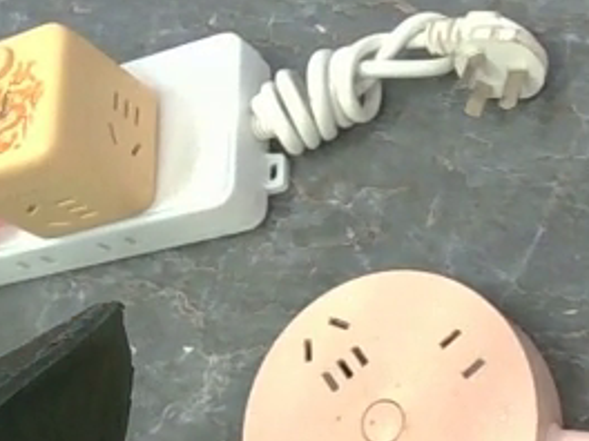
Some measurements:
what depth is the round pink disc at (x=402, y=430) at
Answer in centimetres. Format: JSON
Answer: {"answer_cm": 29.5}
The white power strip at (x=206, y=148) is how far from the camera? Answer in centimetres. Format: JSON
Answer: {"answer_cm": 37.6}
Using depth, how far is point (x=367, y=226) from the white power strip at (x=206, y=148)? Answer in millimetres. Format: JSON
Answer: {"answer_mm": 69}
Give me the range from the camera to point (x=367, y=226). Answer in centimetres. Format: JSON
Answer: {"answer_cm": 36.4}
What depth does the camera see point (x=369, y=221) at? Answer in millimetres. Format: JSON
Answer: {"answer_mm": 364}
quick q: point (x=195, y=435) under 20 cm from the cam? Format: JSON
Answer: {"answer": false}
